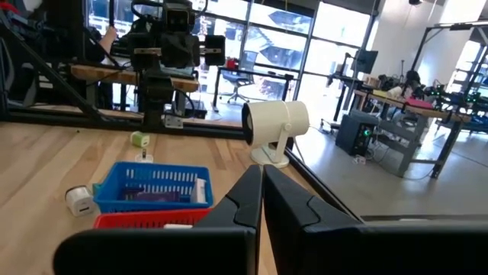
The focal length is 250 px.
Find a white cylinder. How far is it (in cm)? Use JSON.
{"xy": [267, 114], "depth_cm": 58.9}
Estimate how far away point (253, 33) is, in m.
4.07
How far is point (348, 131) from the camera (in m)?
3.33
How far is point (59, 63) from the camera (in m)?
1.49
